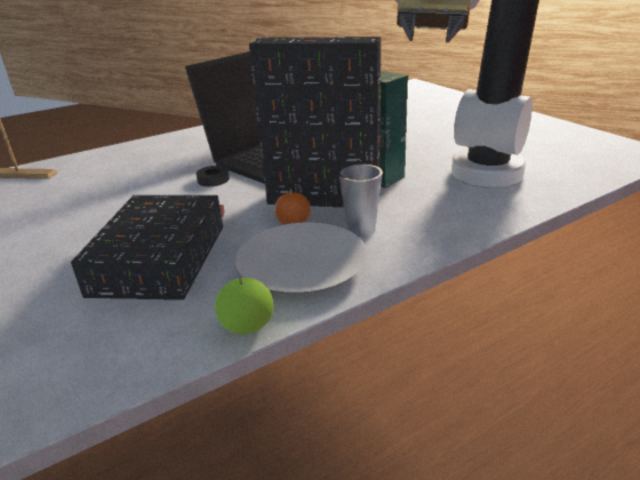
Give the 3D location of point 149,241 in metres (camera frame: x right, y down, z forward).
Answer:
(-0.244, 0.002, 0.772)

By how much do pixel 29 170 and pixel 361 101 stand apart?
0.756 meters

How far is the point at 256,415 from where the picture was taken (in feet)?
5.375

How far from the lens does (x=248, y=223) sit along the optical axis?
937 mm

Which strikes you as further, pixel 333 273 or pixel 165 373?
pixel 333 273

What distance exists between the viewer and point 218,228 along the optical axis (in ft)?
2.962

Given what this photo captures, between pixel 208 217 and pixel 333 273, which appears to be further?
pixel 208 217

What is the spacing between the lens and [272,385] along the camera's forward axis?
1.742 m

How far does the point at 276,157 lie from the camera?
0.946 meters

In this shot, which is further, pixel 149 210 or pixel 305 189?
pixel 305 189

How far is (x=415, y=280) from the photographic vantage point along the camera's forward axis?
0.764 metres

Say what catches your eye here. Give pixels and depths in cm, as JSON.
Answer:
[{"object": "box", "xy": [150, 248], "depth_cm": 75.5}, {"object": "cup", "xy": [360, 198], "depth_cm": 83.2}]

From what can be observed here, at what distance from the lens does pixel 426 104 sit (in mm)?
1499

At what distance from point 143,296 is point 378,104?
1.568ft

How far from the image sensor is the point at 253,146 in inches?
48.41

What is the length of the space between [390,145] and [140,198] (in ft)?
1.492

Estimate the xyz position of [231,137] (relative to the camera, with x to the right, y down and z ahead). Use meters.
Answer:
(-0.194, -0.225, 1.186)

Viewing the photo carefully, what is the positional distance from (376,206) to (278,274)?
19.7 centimetres
